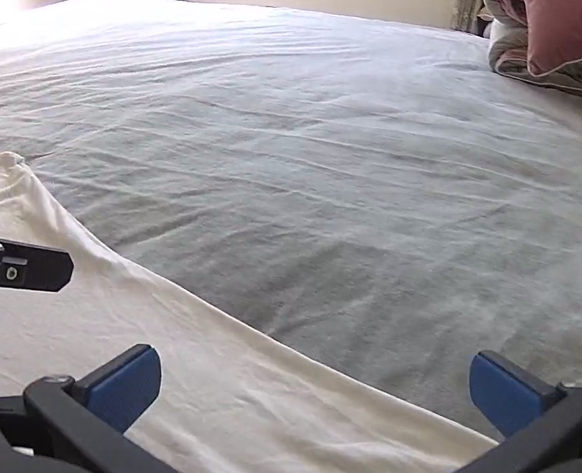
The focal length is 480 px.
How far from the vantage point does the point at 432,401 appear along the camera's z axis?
196mm

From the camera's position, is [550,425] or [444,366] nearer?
[550,425]

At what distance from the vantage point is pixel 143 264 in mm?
276

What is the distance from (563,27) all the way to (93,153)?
0.744m

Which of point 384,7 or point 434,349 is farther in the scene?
point 384,7

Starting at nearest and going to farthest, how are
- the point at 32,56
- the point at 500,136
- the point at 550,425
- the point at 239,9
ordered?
the point at 550,425
the point at 500,136
the point at 32,56
the point at 239,9

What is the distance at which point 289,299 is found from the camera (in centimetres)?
25.5

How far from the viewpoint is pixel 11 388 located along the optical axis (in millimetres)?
182

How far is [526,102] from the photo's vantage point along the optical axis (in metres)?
0.678

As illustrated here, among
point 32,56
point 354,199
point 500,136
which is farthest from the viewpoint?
point 32,56

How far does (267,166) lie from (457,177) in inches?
6.71

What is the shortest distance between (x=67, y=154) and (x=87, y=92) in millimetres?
214

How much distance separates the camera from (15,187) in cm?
32.6

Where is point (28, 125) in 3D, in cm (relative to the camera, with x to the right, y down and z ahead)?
(-28.8, -12.0, 46.4)

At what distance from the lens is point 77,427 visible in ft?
0.233

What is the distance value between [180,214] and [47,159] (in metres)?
0.168

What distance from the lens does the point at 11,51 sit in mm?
847

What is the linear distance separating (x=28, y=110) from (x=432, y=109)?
0.504 m

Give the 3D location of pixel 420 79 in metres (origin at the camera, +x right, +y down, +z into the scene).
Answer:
(0.203, -0.248, 0.719)

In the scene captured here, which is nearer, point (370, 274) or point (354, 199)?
point (370, 274)

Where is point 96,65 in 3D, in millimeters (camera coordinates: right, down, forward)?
(-314, -271, 698)

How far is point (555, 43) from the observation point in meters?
0.698

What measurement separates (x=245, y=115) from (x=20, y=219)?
0.285 m
